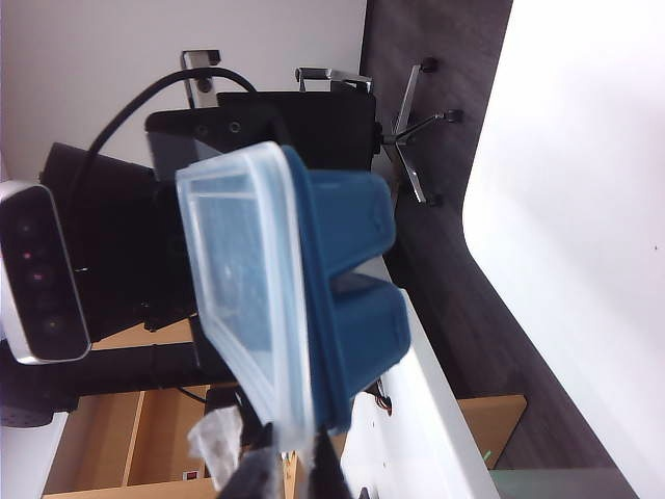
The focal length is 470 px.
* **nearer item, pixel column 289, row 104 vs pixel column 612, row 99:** Pixel column 612, row 99.
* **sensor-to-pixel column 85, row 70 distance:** 277 centimeters.
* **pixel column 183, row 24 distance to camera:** 273 centimeters.
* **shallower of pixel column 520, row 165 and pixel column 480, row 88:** Pixel column 520, row 165.
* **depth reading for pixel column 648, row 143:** 27 centimeters.
